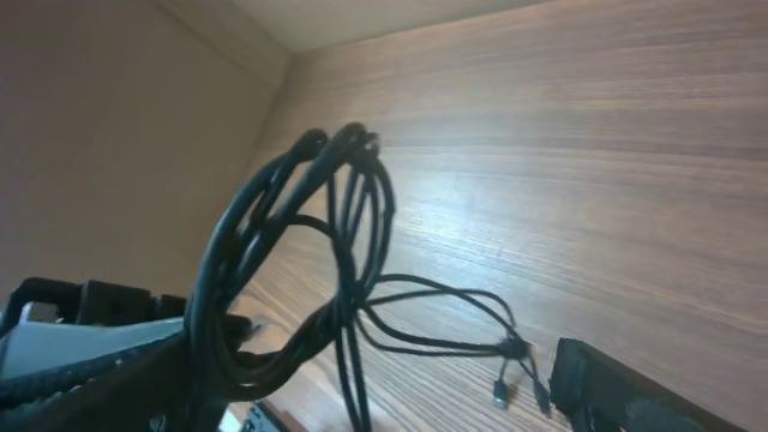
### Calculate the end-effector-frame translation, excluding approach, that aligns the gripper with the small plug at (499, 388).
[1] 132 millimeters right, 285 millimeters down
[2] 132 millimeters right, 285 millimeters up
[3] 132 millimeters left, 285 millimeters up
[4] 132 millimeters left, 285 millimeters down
1

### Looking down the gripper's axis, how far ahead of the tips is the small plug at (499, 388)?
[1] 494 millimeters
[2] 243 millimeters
2

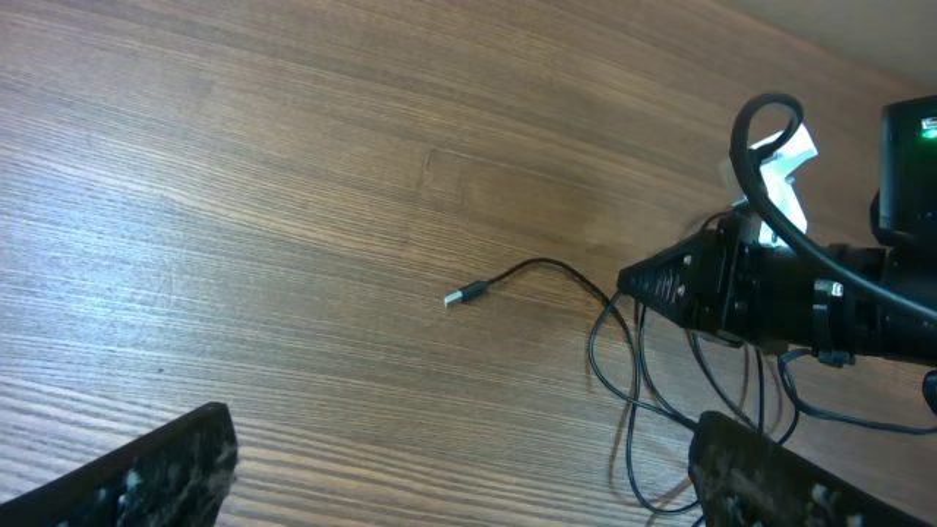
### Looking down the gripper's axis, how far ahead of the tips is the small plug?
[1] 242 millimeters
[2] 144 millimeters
1

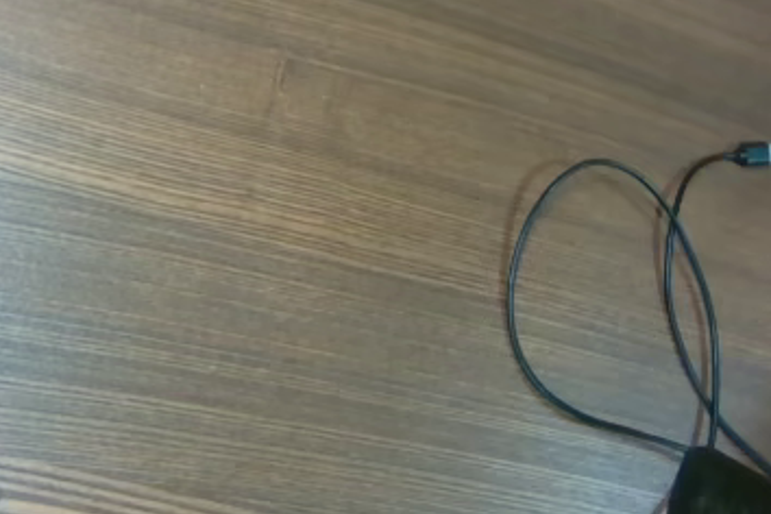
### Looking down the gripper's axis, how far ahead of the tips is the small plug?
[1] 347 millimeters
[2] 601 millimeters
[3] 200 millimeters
1

